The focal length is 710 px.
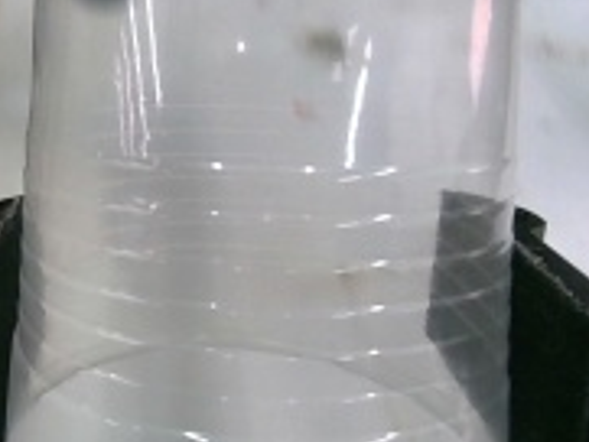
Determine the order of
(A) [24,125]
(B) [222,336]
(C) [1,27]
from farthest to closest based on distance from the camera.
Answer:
(C) [1,27] > (A) [24,125] > (B) [222,336]

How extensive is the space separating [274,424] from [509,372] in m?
0.030

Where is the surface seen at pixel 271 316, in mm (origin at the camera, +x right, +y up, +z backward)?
(-3, -10, -78)

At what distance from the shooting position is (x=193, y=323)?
0.078 metres

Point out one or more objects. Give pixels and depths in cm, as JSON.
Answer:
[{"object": "cup", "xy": [271, 69], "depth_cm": 7.9}]

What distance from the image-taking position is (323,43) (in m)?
0.079

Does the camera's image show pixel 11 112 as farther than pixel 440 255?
Yes

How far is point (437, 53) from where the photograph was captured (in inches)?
3.23

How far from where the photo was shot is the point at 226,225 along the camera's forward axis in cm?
7.8

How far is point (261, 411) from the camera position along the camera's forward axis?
3.09 inches

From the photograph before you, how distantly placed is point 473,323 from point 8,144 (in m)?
0.249

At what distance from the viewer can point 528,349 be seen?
87 mm

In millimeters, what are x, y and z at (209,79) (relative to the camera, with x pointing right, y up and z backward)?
(-10, 16, -80)

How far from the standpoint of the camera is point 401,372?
0.081 meters

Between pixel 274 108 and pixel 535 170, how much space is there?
10.10 inches

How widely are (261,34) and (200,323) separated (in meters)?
0.033

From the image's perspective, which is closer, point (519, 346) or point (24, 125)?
point (519, 346)

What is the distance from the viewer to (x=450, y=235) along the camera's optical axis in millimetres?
83
